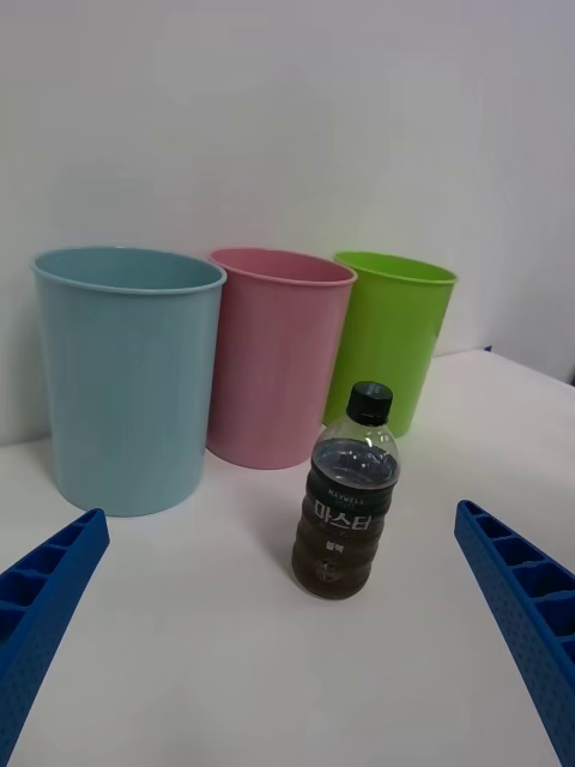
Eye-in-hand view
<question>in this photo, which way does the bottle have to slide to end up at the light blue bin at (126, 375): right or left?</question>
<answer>left</answer>
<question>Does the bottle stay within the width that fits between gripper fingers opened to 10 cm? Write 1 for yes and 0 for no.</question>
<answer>1</answer>
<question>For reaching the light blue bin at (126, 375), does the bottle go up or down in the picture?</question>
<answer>up</answer>
